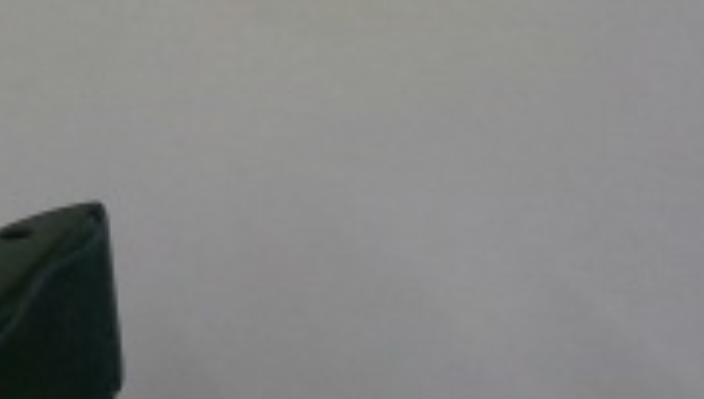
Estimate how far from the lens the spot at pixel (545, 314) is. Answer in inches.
6.5
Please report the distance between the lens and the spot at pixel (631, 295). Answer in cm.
17.1
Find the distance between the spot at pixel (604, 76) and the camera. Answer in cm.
21.9
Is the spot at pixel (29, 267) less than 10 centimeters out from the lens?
yep
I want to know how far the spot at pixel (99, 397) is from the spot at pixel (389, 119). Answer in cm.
11.5
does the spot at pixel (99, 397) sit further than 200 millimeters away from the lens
nope
